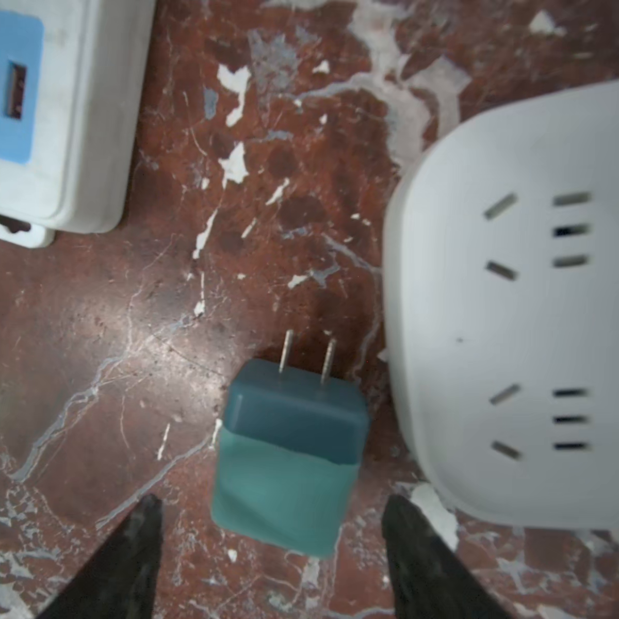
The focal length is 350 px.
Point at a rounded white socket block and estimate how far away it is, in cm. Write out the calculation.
Position in the image: (590, 321)
Edges: (580, 88), (580, 527)
Span in the image = 527 - 88 = 439 px
Real span: about 9.7 cm
Depth = focal length * real span / span in the image = 350 * 9.7 / 439 = 7.7 cm
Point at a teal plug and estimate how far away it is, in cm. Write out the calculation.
Position in the image: (290, 455)
Edges: (222, 420), (361, 462)
Span in the image = sqrt((361 - 222)^2 + (462 - 420)^2) = 145 px
Real span: about 4.1 cm
Depth = focal length * real span / span in the image = 350 * 4.1 / 145 = 9.9 cm
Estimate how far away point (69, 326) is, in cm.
13.4
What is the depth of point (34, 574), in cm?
15.5
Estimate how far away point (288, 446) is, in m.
0.100
